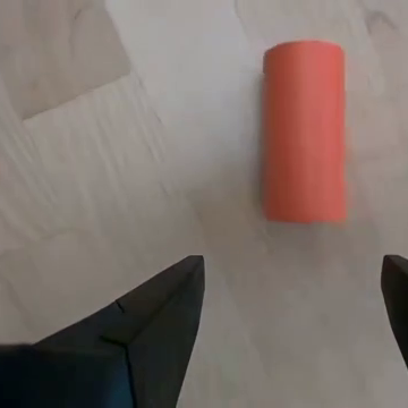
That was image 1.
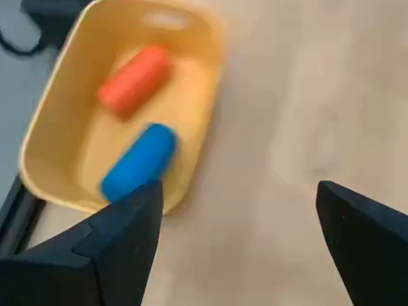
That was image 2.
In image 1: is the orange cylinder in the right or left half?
Right
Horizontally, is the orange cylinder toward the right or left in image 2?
Left
